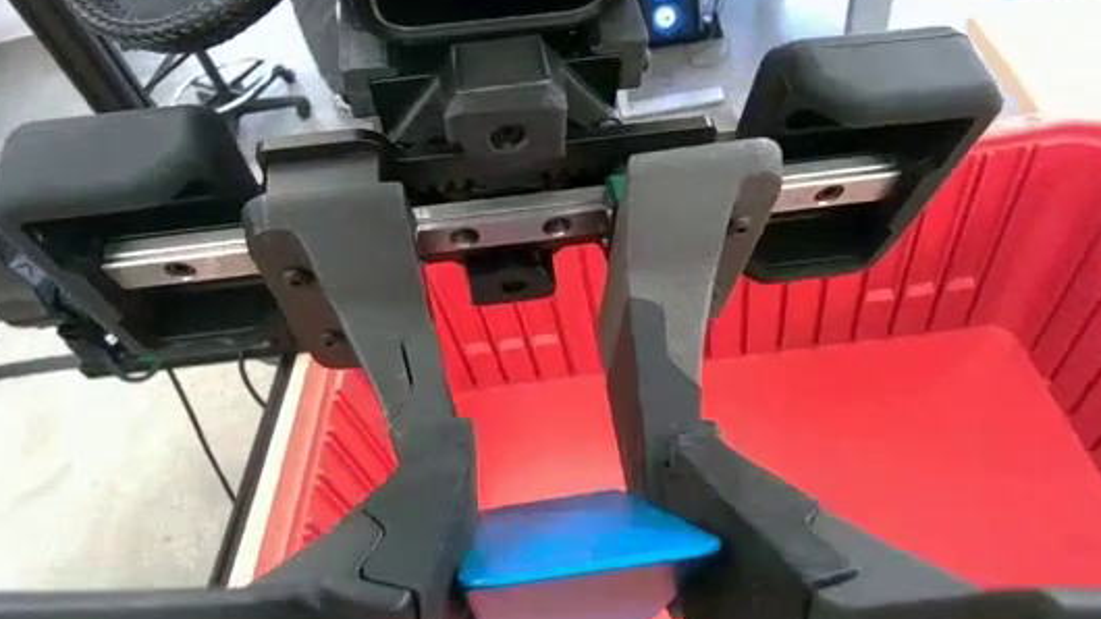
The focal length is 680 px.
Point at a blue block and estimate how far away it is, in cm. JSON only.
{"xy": [576, 559], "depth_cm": 7.8}
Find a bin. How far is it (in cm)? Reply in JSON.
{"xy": [946, 385], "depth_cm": 55.5}
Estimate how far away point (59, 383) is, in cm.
209.5
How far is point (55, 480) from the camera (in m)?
1.836
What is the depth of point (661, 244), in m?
0.130
